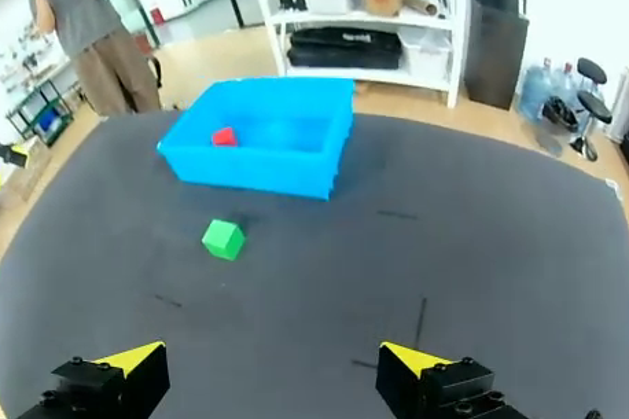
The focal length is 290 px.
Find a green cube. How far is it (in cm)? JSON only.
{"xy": [223, 239], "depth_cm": 29.8}
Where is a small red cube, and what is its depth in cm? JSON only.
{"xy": [223, 139], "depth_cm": 37.8}
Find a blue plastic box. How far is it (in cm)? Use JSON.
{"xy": [290, 122], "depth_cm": 41.2}
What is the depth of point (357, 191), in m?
0.33
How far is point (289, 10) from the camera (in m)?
1.31
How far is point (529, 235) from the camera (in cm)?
24.7
